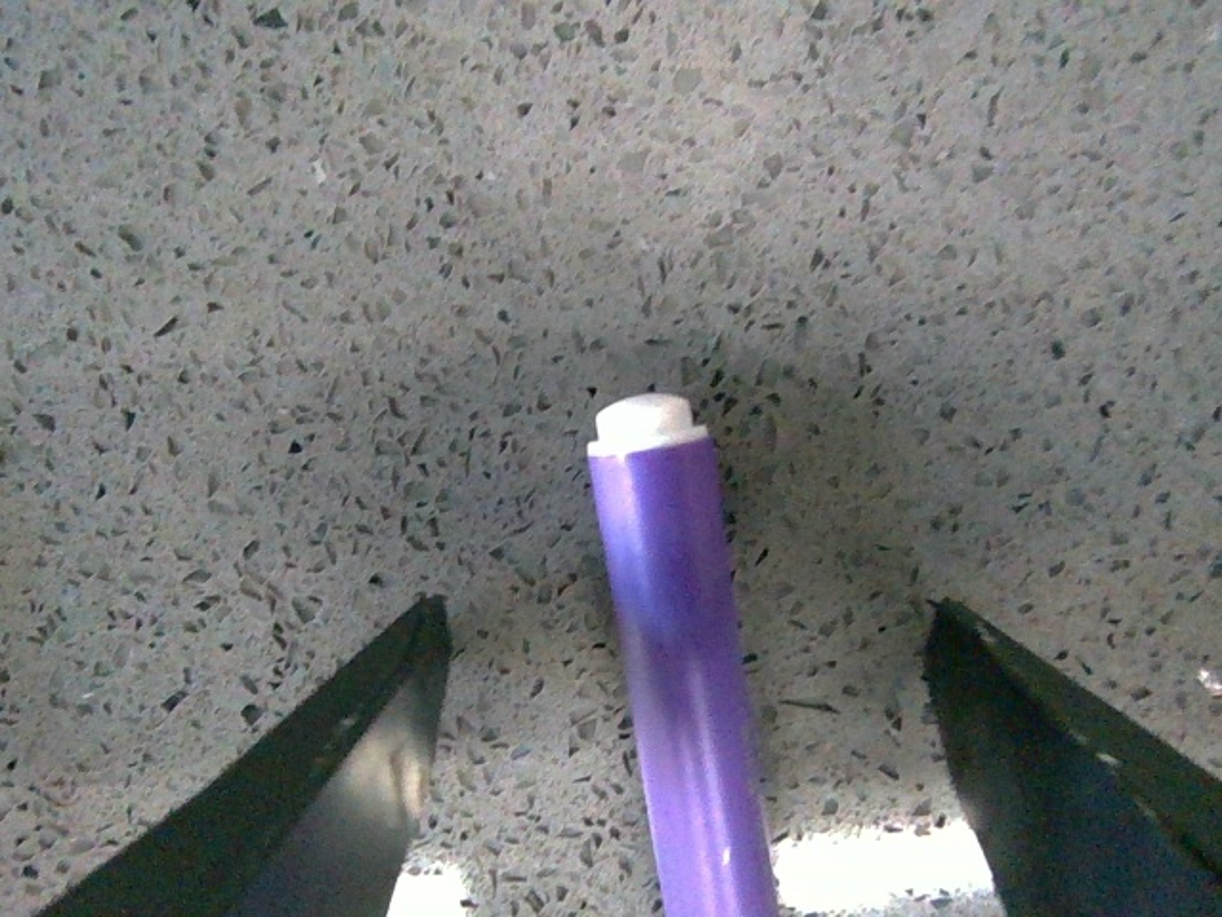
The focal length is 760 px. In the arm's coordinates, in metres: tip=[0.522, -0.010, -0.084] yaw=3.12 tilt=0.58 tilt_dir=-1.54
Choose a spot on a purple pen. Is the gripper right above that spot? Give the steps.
Purple pen: at (652, 457)
Going straight down, the gripper lands at: (677, 630)
Error right in the image ≈ -0.004 m
Error up in the image ≈ 0.022 m
Image right, in the arm's axes = (cos(yaw), sin(yaw)) = (cos(3.12), sin(3.12)) = (-1.000, 0.022)
Image up, in the arm's axes = (-sin(yaw), cos(yaw)) = (-0.022, -1.000)
Move = error right × image right + error up × image up = -0.004 × (-1.000, 0.022) + 0.022 × (-0.022, -1.000) = (0.004, -0.022) m
Goal = tip + move = (0.522, -0.010) + (0.004, -0.022) = (0.526, -0.032) m
Length of the move = √(0.004² + (-0.022)²) = 0.022 m
Lined up (within 0.02 m)? 0.022 ≥ 0.02, so no
